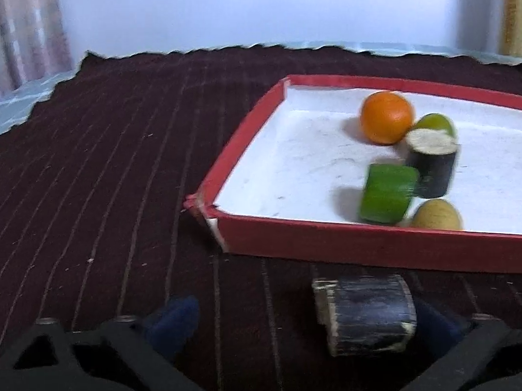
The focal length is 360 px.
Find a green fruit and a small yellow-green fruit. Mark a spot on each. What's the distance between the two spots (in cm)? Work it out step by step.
Green fruit: at (389, 188), depth: about 18.5 cm
Small yellow-green fruit: at (435, 214), depth: about 17.0 cm
Difference across the image: about 2.4 cm
Depth difference = 18.5 - 17.0 = 1.5 cm
Distance = sqrt(difference across the image^2 + depth difference^2) = sqrt(2.4^2 + 1.5^2) = 2.8 cm
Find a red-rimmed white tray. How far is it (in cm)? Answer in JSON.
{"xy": [282, 190], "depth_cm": 23.0}
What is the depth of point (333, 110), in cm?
31.7
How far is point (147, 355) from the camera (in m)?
0.076
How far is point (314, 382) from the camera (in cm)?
13.3
